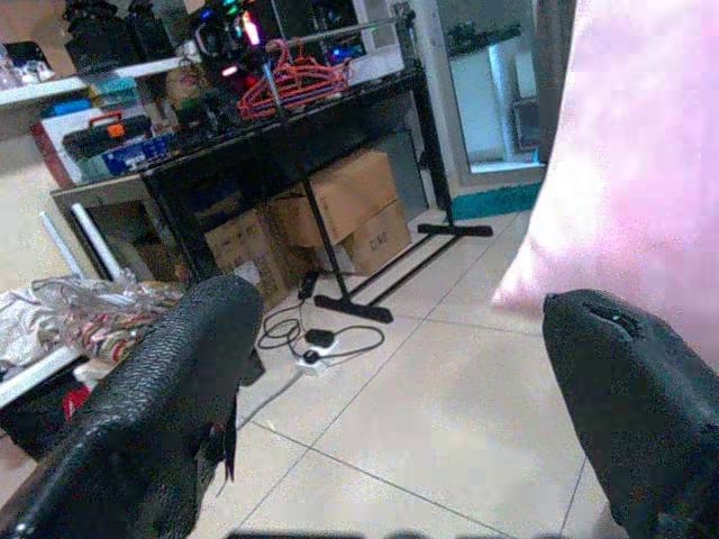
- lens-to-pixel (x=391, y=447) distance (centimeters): 101.8
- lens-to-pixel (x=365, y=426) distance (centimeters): 109.6
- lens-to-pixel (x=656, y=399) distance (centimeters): 6.8
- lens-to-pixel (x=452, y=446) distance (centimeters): 97.8
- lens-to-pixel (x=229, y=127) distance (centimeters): 150.7
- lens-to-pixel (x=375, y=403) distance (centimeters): 115.3
